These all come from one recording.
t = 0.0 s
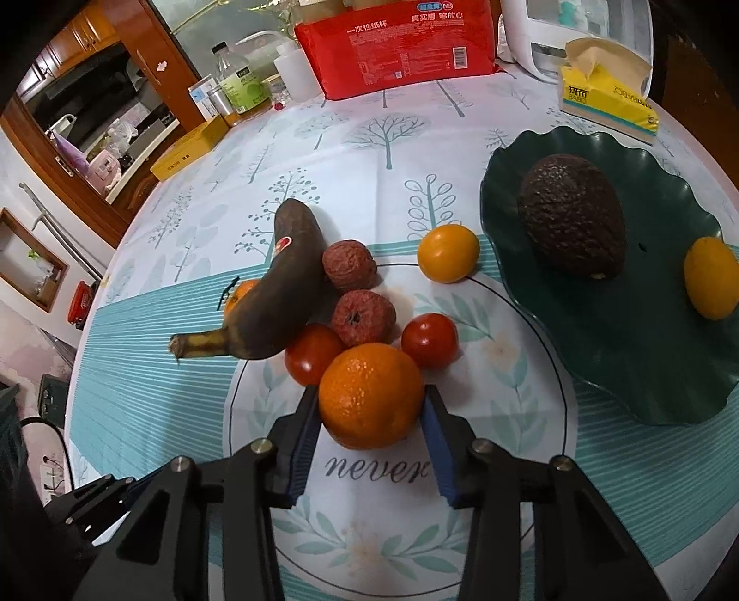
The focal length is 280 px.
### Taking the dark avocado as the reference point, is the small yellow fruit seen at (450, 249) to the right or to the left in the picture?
left

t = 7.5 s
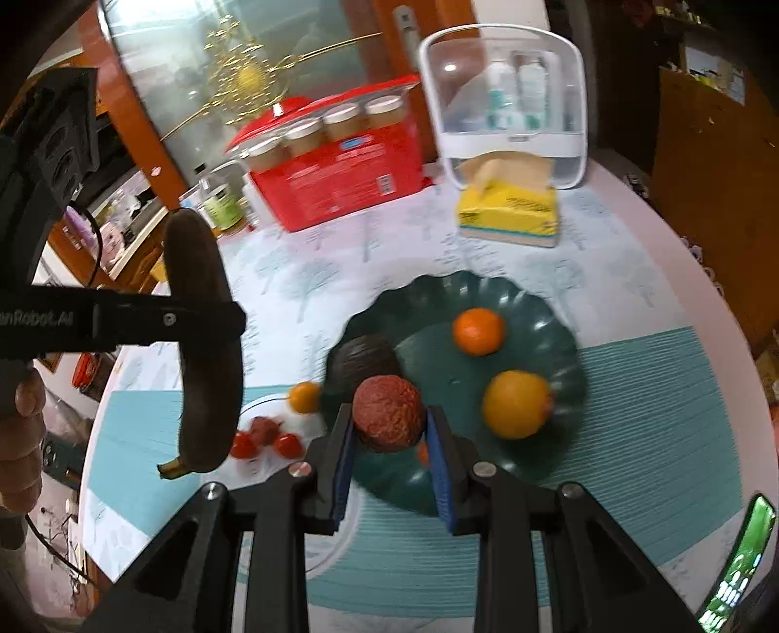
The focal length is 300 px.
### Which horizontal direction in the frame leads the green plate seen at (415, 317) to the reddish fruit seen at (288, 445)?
left

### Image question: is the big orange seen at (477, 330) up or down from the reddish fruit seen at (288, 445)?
up

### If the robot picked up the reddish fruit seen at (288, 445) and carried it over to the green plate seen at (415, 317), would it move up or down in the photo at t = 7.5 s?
up

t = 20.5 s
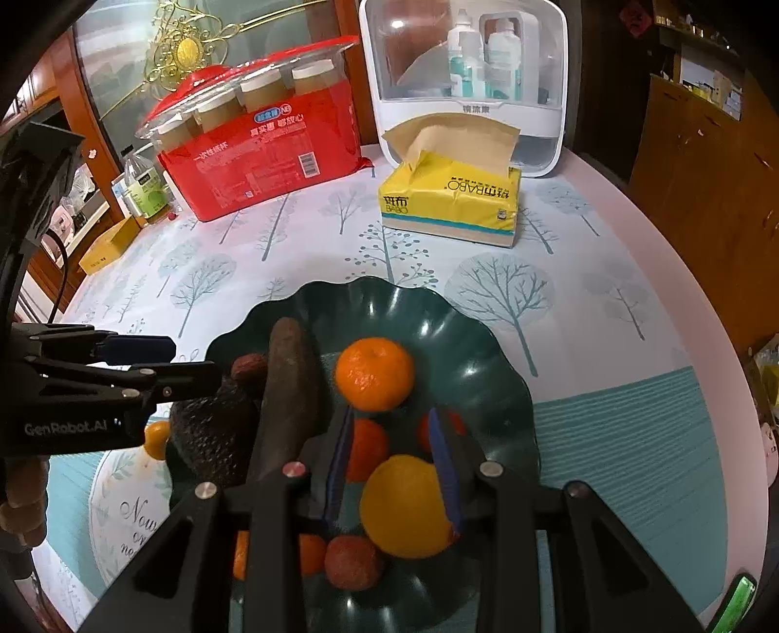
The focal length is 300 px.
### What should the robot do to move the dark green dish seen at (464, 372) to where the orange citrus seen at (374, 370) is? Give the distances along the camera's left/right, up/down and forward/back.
left: 5.4 cm, up: 0.4 cm, back: 1.8 cm

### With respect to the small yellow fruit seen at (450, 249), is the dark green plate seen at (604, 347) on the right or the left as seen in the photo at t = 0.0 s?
right

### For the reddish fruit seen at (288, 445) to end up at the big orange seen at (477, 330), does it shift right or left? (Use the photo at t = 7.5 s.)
right

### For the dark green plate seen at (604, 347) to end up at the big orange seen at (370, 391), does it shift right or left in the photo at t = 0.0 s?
left

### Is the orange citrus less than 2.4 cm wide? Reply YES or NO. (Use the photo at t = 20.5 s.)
NO

